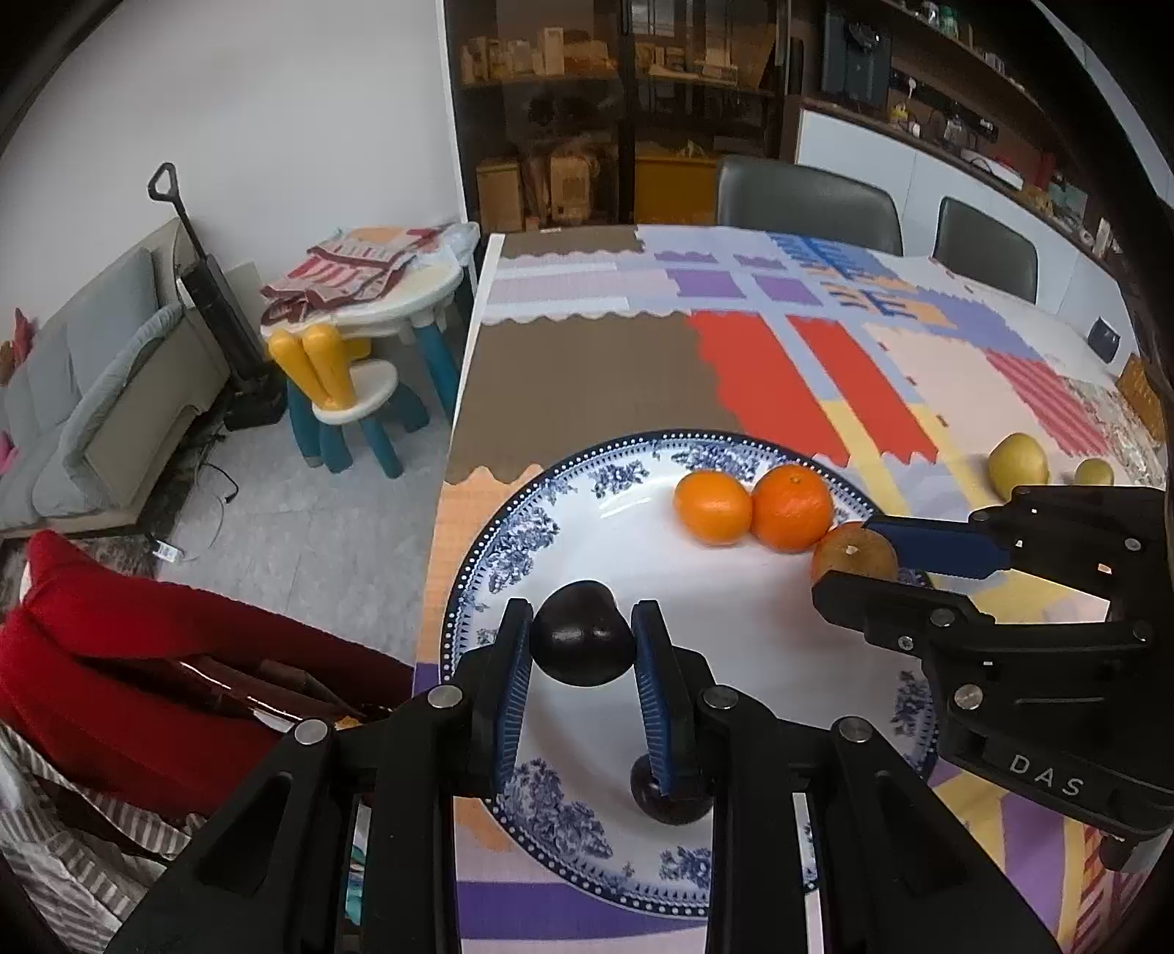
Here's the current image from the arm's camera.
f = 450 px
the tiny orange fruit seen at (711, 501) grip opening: 3.3 cm.
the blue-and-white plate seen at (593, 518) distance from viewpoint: 20.3 cm.
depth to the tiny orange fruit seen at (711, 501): 18.1 cm.
